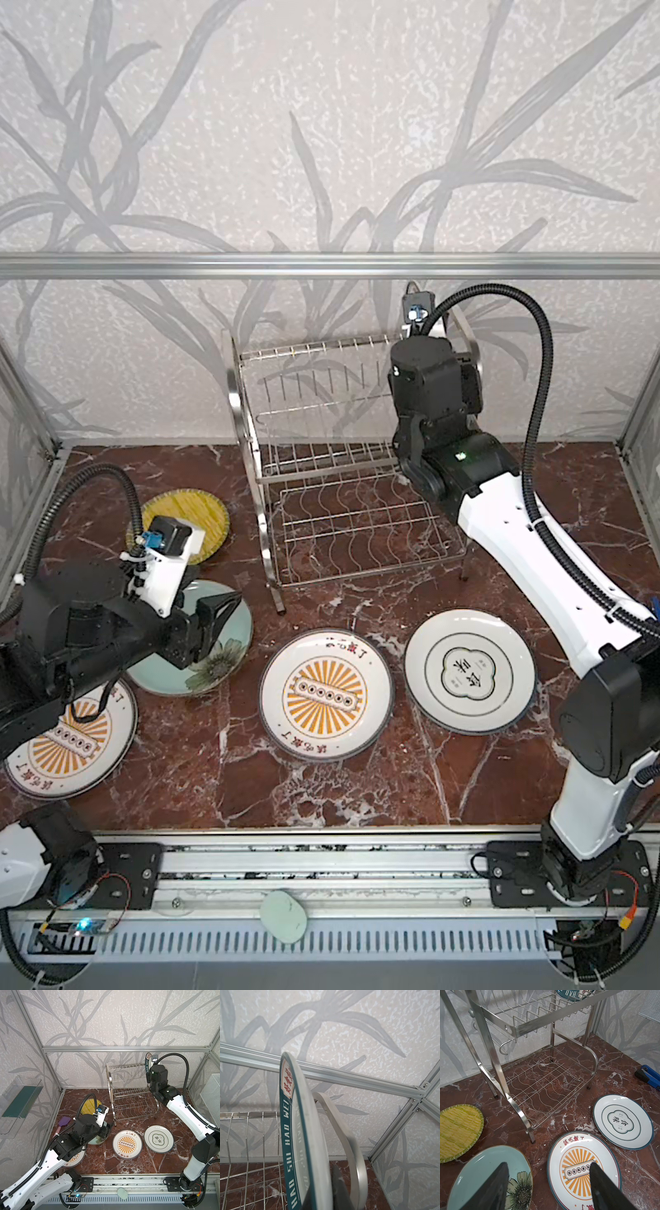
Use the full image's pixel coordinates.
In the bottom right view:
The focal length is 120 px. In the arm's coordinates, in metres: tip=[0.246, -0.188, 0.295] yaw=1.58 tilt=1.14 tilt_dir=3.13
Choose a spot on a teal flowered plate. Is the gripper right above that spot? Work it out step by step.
Teal flowered plate: pixel (482, 1172)
Where the gripper would land: (545, 1195)
Gap right in the picture: about -0.172 m
Gap up in the picture: about 0.047 m
Picture right, in the arm's axes = (cos(yaw), sin(yaw)) = (cos(1.58), sin(1.58)) = (-0.009, 1.000)
Picture up, in the arm's axes = (-sin(yaw), cos(yaw)) = (-1.000, -0.009)
Move = gap right * picture right + gap up * picture up = -0.172 * (-0.009, 1.000) + 0.047 * (-1.000, -0.009) = (-0.045, -0.172) m
Target = tip + move = (0.246, -0.188) + (-0.045, -0.172) = (0.201, -0.360) m
Length of the move = sqrt((-0.045)^2 + (-0.172)^2) = 0.178 m
Lined up (within 0.02 m)? 0.178 >= 0.02, so no
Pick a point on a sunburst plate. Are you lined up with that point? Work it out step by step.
Sunburst plate: pixel (580, 1171)
Where the gripper would land: (545, 1195)
Gap right in the picture: about 0.097 m
Gap up in the picture: about 0.050 m
Picture right, in the arm's axes = (cos(yaw), sin(yaw)) = (cos(1.58), sin(1.58)) = (-0.009, 1.000)
Picture up, in the arm's axes = (-sin(yaw), cos(yaw)) = (-1.000, -0.009)
Move = gap right * picture right + gap up * picture up = 0.097 * (-0.009, 1.000) + 0.050 * (-1.000, -0.009) = (-0.051, 0.097) m
Target = tip + move = (0.246, -0.188) + (-0.051, 0.097) = (0.195, -0.091) m
Length of the move = sqrt((-0.051)^2 + 0.097^2) = 0.110 m
Lined up (within 0.02 m)? 0.110 >= 0.02, so no
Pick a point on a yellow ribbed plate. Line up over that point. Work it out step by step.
Yellow ribbed plate: pixel (451, 1130)
Where the gripper would land: (545, 1195)
Gap right in the picture: about -0.305 m
Gap up in the picture: about 0.161 m
Picture right, in the arm's axes = (cos(yaw), sin(yaw)) = (cos(1.58), sin(1.58)) = (-0.009, 1.000)
Picture up, in the arm's axes = (-sin(yaw), cos(yaw)) = (-1.000, -0.009)
Move = gap right * picture right + gap up * picture up = -0.305 * (-0.009, 1.000) + 0.161 * (-1.000, -0.009) = (-0.158, -0.306) m
Target = tip + move = (0.246, -0.188) + (-0.158, -0.306) = (0.088, -0.494) m
Length of the move = sqrt((-0.158)^2 + (-0.306)^2) = 0.344 m
Lined up before moving (within 0.02 m)? 0.344 >= 0.02, so no
